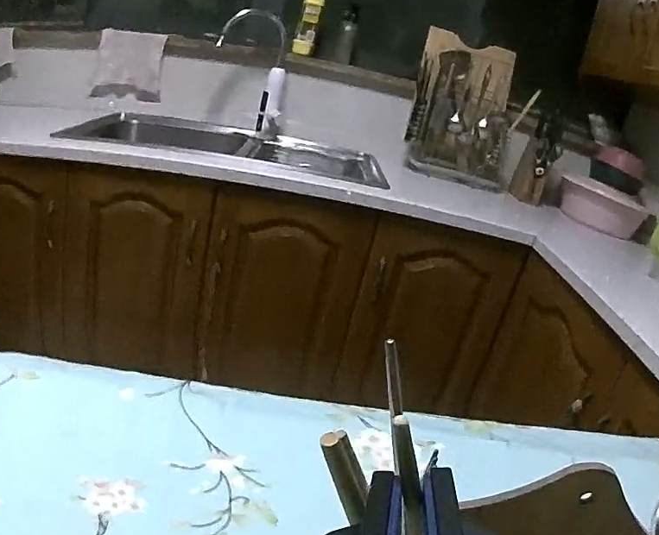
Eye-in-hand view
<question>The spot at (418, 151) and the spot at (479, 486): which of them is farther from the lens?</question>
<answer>the spot at (418, 151)</answer>
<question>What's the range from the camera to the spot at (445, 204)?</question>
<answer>122.6 centimeters</answer>
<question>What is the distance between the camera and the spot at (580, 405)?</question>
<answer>84.1 centimeters</answer>
